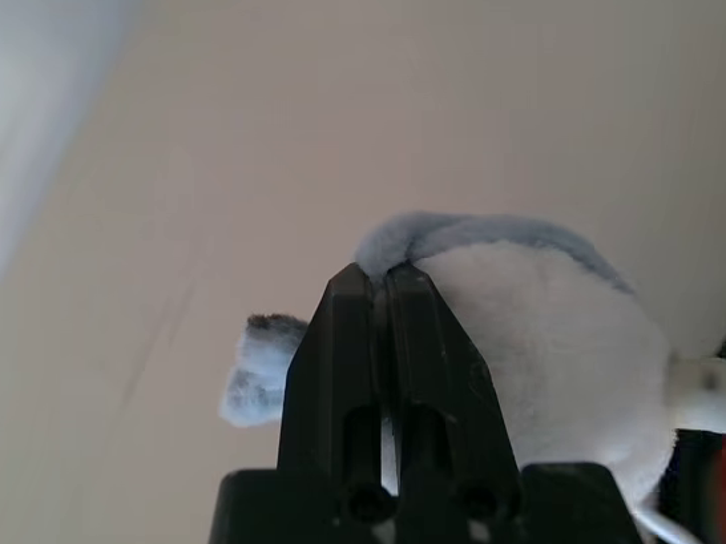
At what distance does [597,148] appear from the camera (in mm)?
234

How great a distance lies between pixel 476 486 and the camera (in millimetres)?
66

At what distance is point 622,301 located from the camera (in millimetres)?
117

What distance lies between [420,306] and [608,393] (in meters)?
0.044

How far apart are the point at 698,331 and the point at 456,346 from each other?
131mm

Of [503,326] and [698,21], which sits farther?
[698,21]

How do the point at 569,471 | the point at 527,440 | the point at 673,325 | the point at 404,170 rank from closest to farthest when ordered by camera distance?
the point at 569,471
the point at 527,440
the point at 673,325
the point at 404,170

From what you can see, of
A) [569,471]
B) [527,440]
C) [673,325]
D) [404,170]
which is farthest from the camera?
[404,170]

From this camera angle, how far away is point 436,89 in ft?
1.057

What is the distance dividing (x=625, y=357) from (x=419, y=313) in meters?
0.047

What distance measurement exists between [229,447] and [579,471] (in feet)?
0.888

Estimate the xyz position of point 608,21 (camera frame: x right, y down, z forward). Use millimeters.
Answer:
(119, -122, 259)

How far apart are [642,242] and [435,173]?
118mm

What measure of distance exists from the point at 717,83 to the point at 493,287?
0.547 ft

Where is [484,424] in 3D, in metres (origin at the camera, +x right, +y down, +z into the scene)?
(0.017, 0.021, 0.075)

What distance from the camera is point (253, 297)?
13.87 inches

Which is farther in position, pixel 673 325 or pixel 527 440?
pixel 673 325

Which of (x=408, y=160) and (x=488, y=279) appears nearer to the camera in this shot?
(x=488, y=279)

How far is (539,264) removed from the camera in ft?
0.388

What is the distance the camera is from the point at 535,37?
28.7 centimetres

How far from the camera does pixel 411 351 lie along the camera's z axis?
3.59 inches

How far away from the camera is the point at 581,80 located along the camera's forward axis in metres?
0.255

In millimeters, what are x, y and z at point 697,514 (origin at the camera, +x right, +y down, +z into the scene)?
(95, 69, 156)
